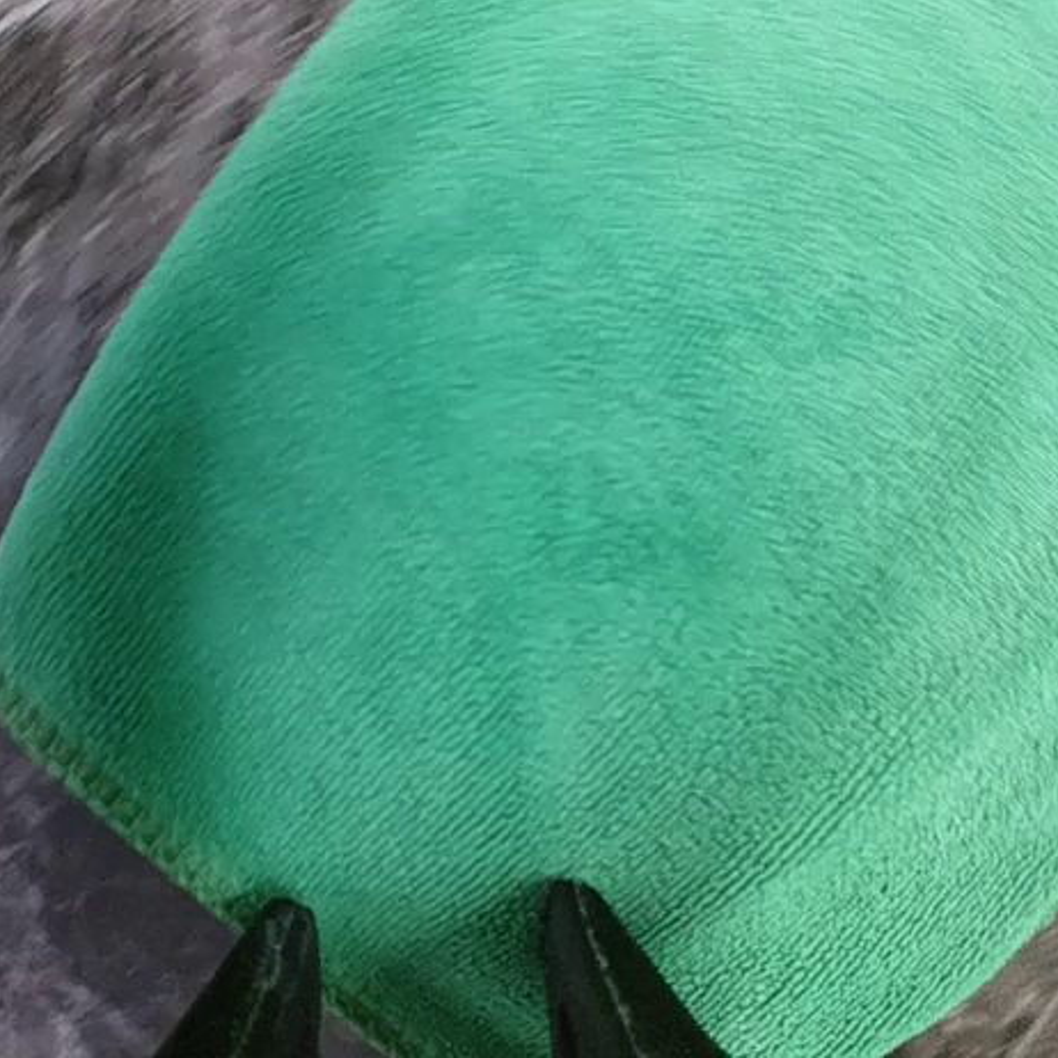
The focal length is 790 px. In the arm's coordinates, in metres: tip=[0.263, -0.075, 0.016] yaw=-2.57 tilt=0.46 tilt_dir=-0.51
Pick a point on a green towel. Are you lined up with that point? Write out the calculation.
Green towel: pixel (610, 468)
Going straight down, the gripper lands at: (436, 921)
Gap right in the image: about 0.021 m
Gap up in the image: about 0.059 m
Image right, in the arm's axes = (cos(yaw), sin(yaw)) = (cos(-2.57), sin(-2.57)) = (-0.841, -0.541)
Image up, in the arm's axes = (-sin(yaw), cos(yaw)) = (0.541, -0.841)
Move = gap right * image right + gap up * image up = 0.021 * (-0.841, -0.541) + 0.059 * (0.541, -0.841) = (0.014, -0.061) m
New position = tip + move = (0.263, -0.075) + (0.014, -0.061) = (0.277, -0.136) m
Distance to move = sqrt(0.014^2 + (-0.061)^2) = 0.063 m
Lined up (within 0.02 m)? 0.063 >= 0.02, so no
